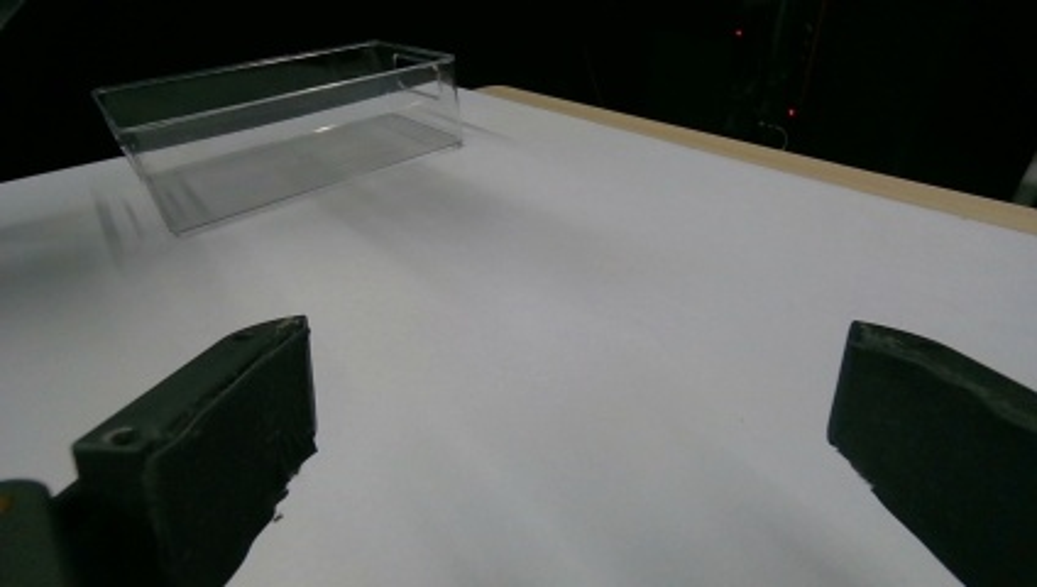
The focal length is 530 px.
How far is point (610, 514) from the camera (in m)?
0.18
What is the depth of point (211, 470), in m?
0.06
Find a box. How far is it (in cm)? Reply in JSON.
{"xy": [243, 135], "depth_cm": 36.5}
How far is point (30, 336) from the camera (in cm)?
28.8
